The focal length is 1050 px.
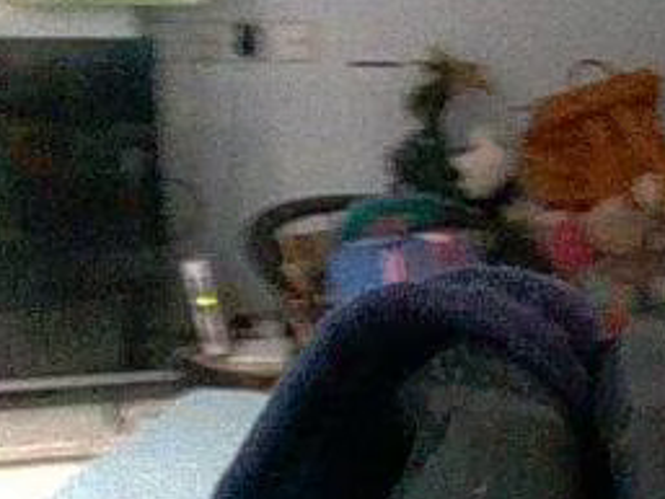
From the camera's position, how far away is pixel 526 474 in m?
0.07

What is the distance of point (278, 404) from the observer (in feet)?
0.30

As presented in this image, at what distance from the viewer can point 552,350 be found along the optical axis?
9.1 cm

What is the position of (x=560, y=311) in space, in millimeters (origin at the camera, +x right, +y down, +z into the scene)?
(22, 6, 100)

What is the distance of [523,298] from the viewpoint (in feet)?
0.32

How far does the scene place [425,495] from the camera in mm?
72

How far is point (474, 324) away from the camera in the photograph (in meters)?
0.09

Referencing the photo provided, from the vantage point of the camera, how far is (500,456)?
0.07 meters

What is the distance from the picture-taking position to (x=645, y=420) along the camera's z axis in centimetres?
7.7

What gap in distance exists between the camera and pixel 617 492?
7.3 centimetres

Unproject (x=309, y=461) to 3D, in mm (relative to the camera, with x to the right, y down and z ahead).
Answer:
(-2, 19, 93)
